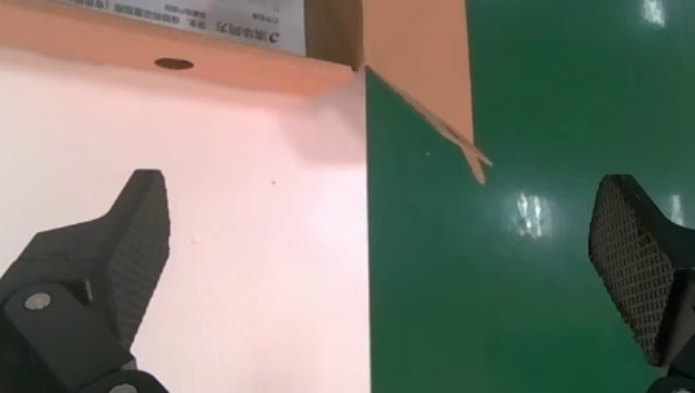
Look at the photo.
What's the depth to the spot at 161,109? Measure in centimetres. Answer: 33.1 cm.
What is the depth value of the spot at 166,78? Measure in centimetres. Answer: 33.3 cm.
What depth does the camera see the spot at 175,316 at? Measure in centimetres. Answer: 32.3 cm.
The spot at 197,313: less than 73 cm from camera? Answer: Yes.
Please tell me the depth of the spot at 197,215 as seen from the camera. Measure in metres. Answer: 0.333 m.
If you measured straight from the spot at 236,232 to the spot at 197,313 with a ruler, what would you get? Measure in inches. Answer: 1.7 in.
